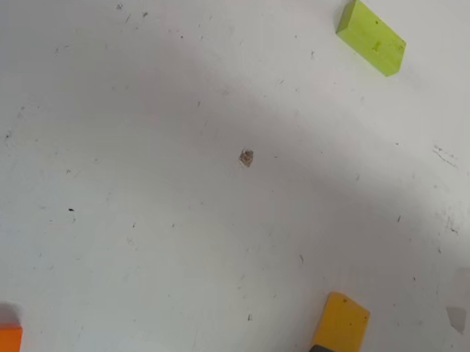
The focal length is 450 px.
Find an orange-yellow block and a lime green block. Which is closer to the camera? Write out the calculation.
Orange-yellow block: pixel (340, 334), depth ≈ 30.9 cm
Lime green block: pixel (363, 31), depth ≈ 36.9 cm
Comparison: 30.9 < 36.9
Answer: orange-yellow block
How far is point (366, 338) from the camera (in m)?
0.329
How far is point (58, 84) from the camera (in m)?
0.245
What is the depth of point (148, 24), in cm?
28.1
